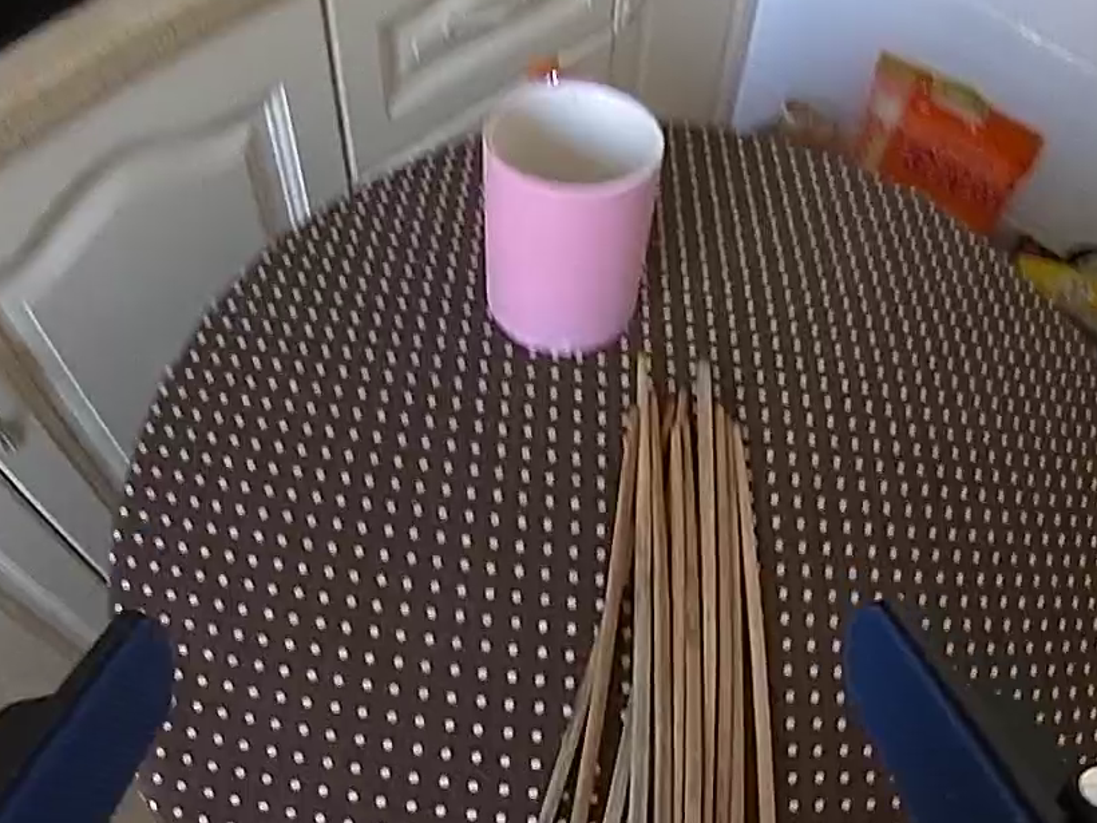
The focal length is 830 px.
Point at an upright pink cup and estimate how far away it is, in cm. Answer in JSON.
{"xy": [571, 233], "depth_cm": 41.4}
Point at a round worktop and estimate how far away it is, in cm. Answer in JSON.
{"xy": [364, 556], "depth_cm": 40.4}
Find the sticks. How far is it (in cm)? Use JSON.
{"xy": [680, 664], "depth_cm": 37.0}
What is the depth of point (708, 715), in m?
0.356
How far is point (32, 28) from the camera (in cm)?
50.1
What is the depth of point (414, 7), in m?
0.663
